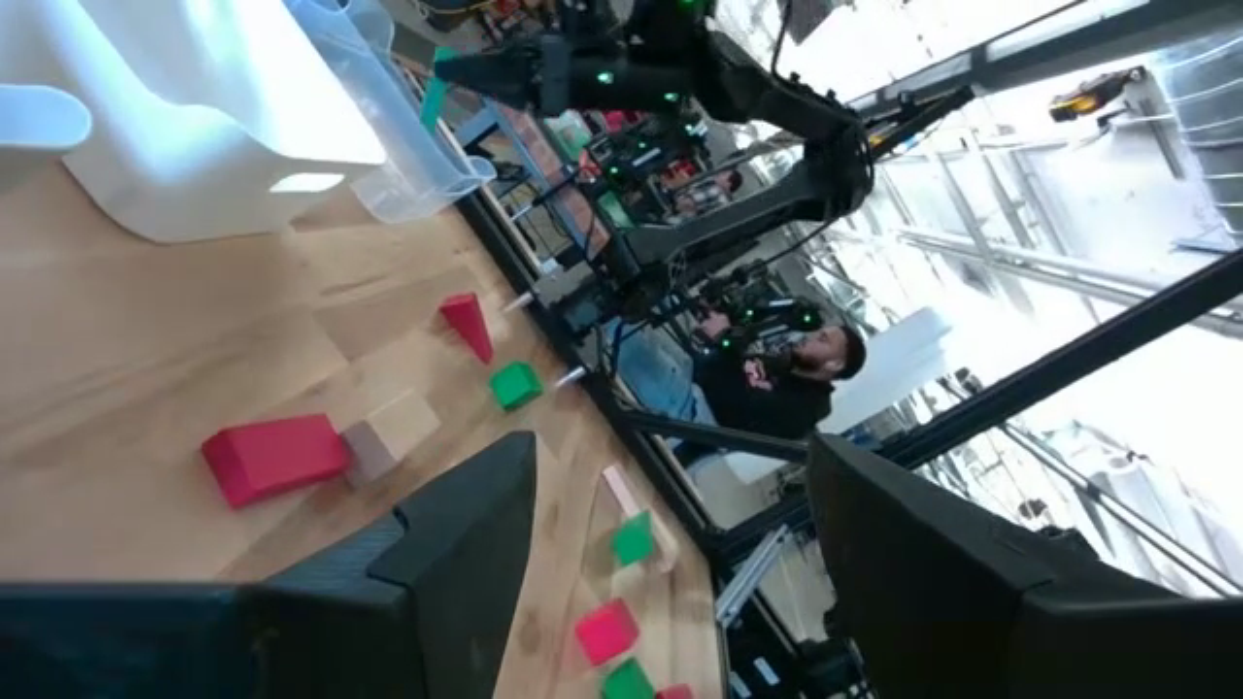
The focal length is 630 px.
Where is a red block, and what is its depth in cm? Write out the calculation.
Pixel: (268, 457)
Edges: (213, 474), (337, 433)
Apparent size = sqrt((337 - 213)^2 + (474 - 433)^2) = 131 px
Actual size ≈ 6.0 cm
Distance = focal length * actual size / apparent size = 630 * 6.0 / 131 = 28.9 cm
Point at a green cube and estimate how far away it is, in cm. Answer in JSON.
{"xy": [515, 381], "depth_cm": 54.4}
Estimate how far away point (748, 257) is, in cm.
75.2
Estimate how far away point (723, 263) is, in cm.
74.2
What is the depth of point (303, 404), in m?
0.328
